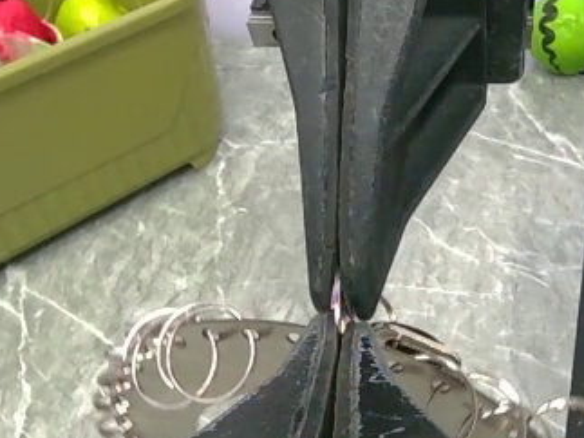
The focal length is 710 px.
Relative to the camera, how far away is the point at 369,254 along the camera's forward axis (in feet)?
0.477

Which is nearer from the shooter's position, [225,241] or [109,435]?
[109,435]

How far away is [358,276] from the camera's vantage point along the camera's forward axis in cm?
14.6

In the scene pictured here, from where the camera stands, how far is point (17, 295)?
1.858ft

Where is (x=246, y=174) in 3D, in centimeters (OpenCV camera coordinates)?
(-3.8, -3.9, 63.6)

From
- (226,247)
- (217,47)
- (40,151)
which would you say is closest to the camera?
(40,151)

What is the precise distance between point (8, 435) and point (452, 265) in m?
0.328

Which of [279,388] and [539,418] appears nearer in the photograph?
[279,388]

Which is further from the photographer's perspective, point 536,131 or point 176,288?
point 536,131

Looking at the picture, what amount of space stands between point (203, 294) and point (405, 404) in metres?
0.455

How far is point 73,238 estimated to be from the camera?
0.605 meters

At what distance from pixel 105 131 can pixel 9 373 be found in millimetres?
188

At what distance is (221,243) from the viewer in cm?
57.9

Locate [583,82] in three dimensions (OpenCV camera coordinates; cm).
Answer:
(28.8, -13.6, 67.9)

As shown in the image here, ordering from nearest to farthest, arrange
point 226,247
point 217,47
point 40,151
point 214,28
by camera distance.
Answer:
point 40,151 → point 226,247 → point 217,47 → point 214,28

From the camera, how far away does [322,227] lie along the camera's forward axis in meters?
0.146

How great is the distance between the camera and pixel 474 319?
490 mm

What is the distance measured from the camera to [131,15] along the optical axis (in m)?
0.513

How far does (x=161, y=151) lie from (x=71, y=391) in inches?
8.23

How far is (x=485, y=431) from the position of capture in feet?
1.301

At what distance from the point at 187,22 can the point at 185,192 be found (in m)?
0.149

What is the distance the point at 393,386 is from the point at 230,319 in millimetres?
405

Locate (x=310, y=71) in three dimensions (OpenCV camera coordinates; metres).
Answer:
(0.004, -0.029, 0.144)
